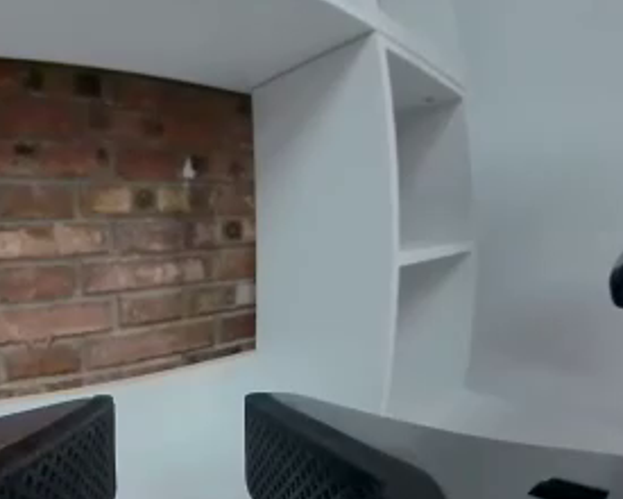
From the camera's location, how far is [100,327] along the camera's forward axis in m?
0.434

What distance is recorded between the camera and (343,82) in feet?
1.323

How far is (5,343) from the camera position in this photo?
0.327 meters

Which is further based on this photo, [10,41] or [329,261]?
[329,261]

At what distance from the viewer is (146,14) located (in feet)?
0.865

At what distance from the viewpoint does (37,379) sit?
1.188ft

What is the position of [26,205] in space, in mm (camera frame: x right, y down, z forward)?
(-365, -57, 340)

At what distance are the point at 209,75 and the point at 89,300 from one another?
37.3 centimetres

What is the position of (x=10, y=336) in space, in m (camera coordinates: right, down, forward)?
(-0.387, 0.129, 0.332)

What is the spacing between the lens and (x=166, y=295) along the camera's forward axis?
1.695 ft

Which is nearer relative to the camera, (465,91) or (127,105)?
(127,105)

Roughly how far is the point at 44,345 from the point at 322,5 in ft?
1.785

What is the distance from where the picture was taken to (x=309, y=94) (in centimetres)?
43.9

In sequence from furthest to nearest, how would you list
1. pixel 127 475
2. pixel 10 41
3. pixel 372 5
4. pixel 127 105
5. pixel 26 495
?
pixel 127 105 → pixel 372 5 → pixel 127 475 → pixel 10 41 → pixel 26 495

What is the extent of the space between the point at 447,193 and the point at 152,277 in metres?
0.507

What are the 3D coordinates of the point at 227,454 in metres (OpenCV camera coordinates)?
(-0.089, 0.262, 0.398)

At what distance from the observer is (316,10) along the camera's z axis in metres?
0.314

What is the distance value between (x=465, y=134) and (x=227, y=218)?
426 millimetres

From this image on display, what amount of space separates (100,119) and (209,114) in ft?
0.654

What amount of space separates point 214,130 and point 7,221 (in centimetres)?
37.4

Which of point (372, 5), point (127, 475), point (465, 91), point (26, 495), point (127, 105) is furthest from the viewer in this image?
point (465, 91)

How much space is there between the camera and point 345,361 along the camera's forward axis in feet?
1.433

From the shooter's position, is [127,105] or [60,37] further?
[127,105]
